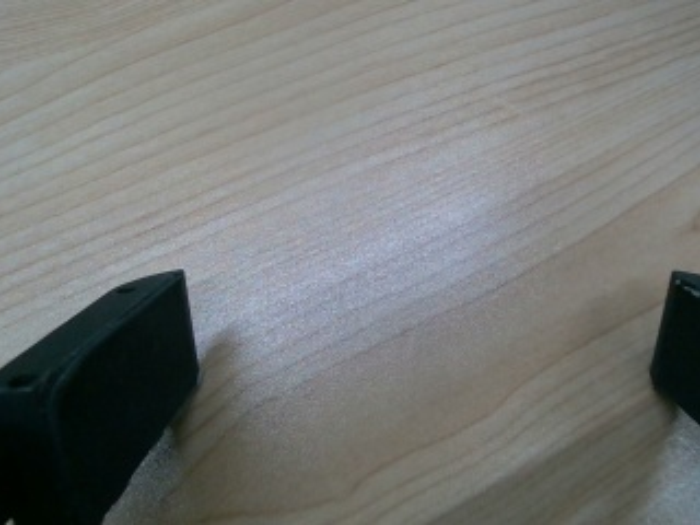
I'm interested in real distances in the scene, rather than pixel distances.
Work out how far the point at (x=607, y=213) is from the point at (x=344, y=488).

About 106 millimetres

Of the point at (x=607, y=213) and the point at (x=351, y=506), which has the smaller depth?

The point at (x=351, y=506)

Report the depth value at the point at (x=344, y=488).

About 107 millimetres

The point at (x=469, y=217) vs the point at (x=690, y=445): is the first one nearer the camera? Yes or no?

No

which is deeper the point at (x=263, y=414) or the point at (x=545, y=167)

The point at (x=545, y=167)

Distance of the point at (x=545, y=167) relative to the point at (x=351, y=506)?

About 110 millimetres

